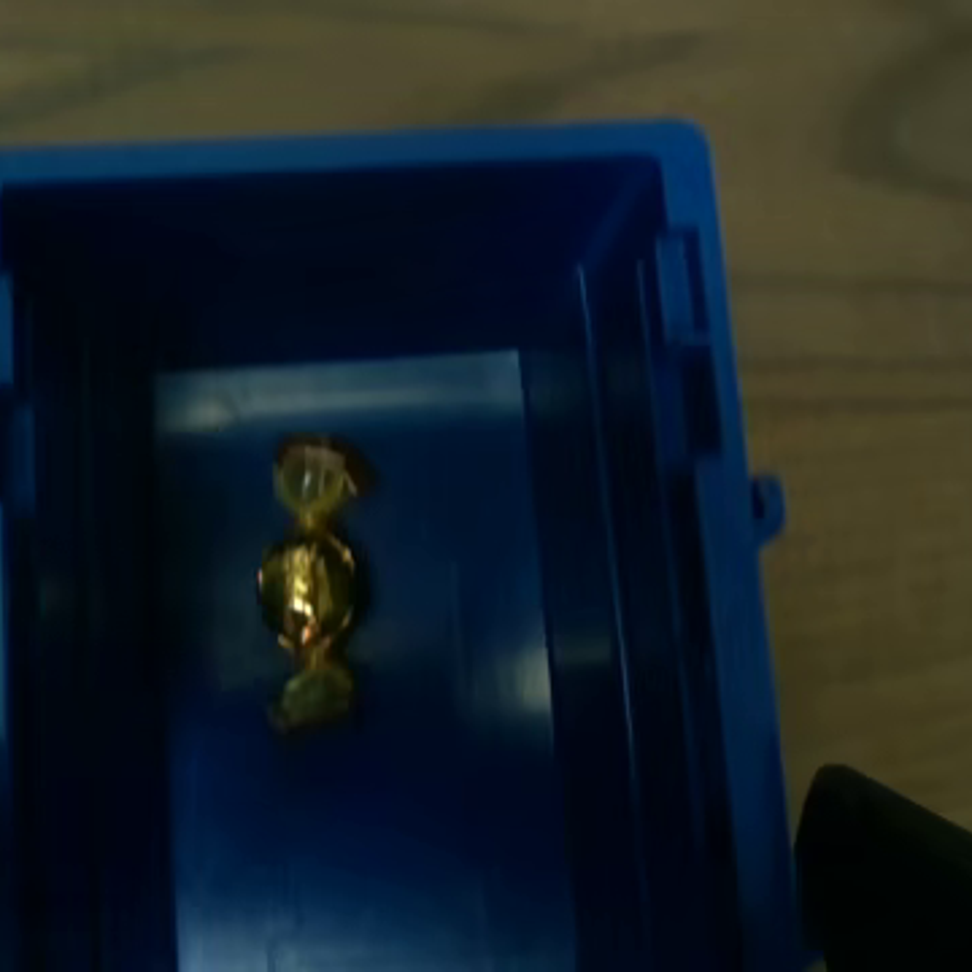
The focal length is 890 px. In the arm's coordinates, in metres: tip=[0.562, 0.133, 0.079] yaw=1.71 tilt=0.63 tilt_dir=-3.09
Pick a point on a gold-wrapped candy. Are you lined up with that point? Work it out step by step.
Gold-wrapped candy: at (314, 595)
Spot straight below the gripper: (363, 698)
Error right in the image ≈ -0.010 m
Error up in the image ≈ 0.021 m
Image right, in the arm's axes = (cos(yaw), sin(yaw)) = (cos(1.71), sin(1.71)) = (-0.139, 0.990)
Image up, in the arm's axes = (-sin(yaw), cos(yaw)) = (-0.990, -0.139)
Move = error right × image right + error up × image up = -0.010 × (-0.139, 0.990) + 0.021 × (-0.990, -0.139) = (-0.019, -0.013) m
Goal = tip + move = (0.562, 0.133) + (-0.019, -0.013) = (0.543, 0.120) m
Length of the move = √((-0.019)² + (-0.013)²) = 0.023 m
Lined up (within 0.02 m)? 0.023 ≥ 0.02, so no
